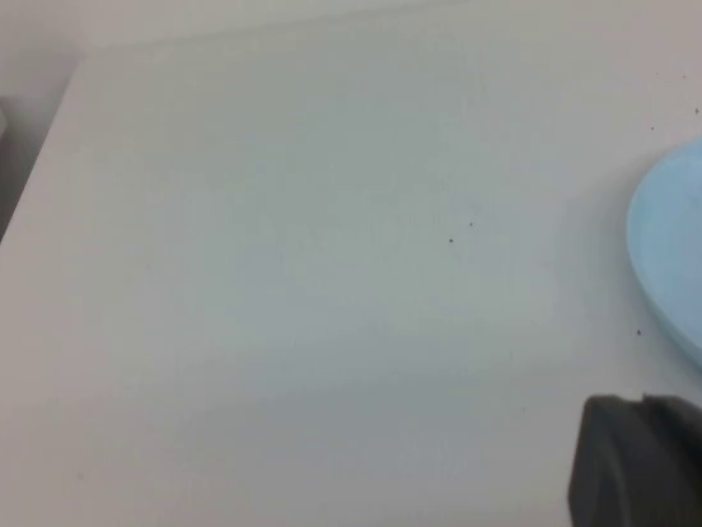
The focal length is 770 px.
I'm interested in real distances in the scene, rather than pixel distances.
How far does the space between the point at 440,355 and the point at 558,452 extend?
62 millimetres

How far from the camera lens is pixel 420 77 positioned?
19.19 inches

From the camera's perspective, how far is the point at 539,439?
27.7 cm

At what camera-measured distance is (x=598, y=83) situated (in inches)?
17.71

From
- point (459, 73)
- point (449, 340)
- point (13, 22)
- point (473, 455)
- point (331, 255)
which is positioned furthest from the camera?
point (13, 22)

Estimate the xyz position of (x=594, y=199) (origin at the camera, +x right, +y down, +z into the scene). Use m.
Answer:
(0.117, -0.031, 0.373)

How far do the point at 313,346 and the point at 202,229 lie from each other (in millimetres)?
110

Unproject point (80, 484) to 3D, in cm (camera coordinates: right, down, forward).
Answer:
(-10.1, 8.3, 29.3)

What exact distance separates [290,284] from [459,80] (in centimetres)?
19.4

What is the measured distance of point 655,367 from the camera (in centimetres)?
29.4

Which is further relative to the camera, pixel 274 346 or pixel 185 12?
pixel 185 12

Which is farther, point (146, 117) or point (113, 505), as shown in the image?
point (146, 117)

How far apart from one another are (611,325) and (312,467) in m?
0.132

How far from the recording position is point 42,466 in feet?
0.989

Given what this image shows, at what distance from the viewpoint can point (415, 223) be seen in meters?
0.380

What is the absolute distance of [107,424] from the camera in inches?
12.31

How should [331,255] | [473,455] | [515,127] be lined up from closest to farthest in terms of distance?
[473,455] < [331,255] < [515,127]

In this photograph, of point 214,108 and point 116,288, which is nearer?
point 116,288

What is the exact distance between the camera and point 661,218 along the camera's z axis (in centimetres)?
35.5

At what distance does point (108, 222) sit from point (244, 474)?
19.1cm

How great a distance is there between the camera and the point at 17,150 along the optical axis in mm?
627

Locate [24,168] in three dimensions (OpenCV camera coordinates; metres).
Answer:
(-0.267, -0.078, 0.637)

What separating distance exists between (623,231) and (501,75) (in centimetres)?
15.8
